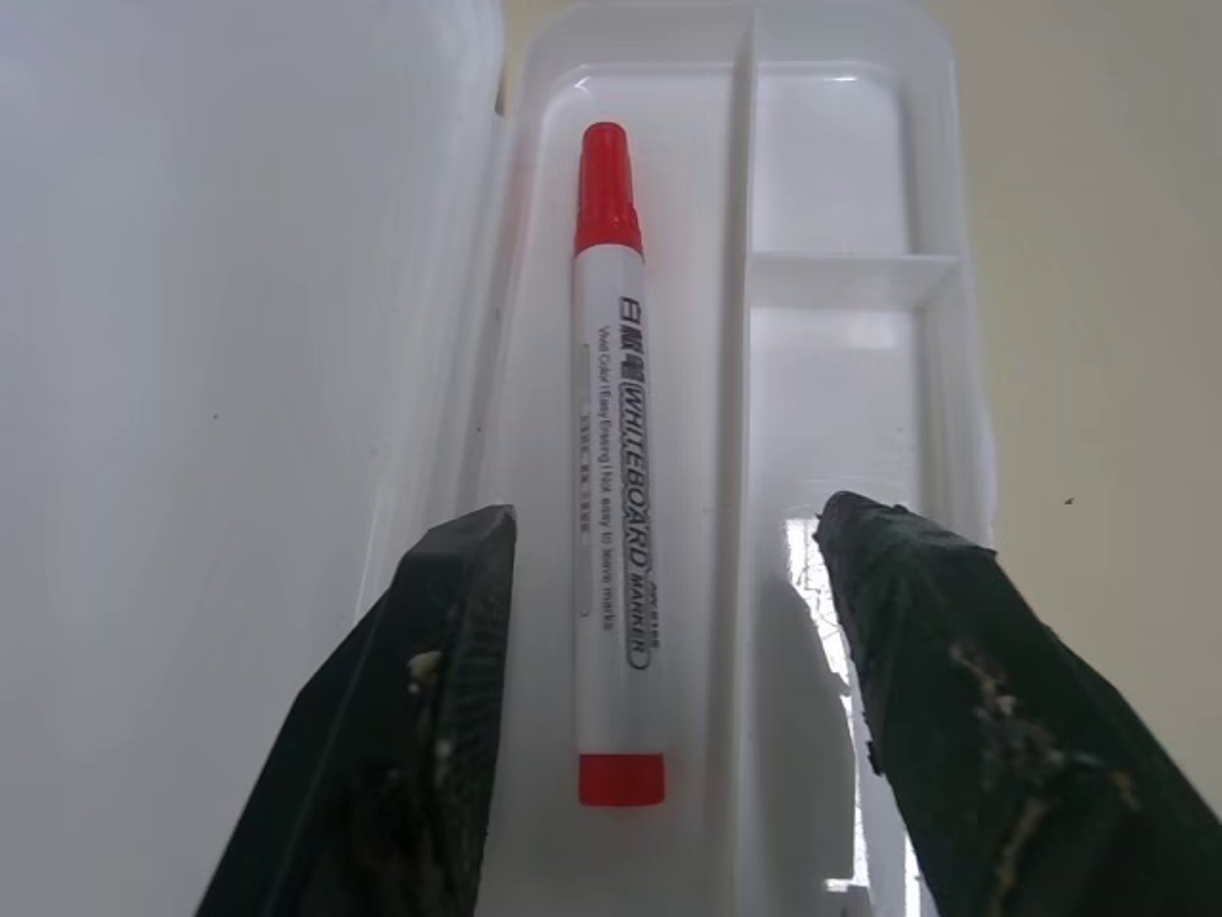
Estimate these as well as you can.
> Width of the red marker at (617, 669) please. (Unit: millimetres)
11 millimetres
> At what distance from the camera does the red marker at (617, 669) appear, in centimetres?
11.3 centimetres
